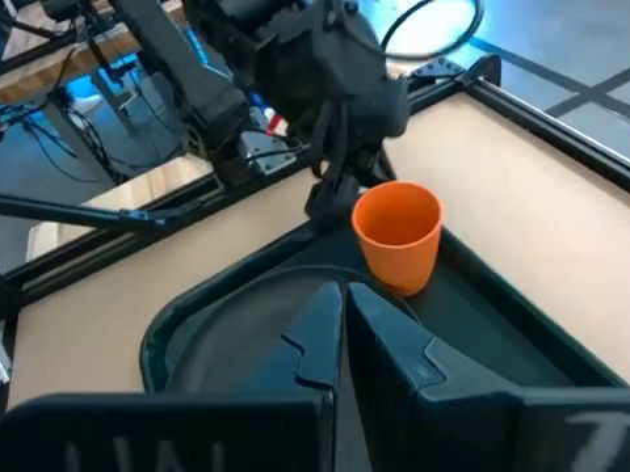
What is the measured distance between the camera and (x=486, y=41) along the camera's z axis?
2347mm

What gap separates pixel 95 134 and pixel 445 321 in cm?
159.3

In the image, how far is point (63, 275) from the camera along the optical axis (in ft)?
1.96

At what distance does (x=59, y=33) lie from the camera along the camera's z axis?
1382 mm

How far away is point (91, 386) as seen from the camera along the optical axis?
47.7cm

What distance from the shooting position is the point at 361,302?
0.09 meters

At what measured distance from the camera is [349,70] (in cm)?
34.2

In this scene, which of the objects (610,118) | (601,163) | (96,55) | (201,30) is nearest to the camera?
(201,30)

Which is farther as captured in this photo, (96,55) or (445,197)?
(96,55)

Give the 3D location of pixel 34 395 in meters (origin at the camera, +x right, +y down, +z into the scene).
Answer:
(-0.325, 0.185, 0.490)

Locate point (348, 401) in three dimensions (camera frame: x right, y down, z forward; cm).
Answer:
(3.0, 15.1, 38.9)

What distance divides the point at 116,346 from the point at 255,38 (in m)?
0.38

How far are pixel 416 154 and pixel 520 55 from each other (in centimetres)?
199.8

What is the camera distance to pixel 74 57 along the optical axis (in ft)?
4.37

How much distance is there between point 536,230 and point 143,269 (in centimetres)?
48.6

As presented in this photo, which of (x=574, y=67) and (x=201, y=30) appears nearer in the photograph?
(x=201, y=30)

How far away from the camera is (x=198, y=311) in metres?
0.51
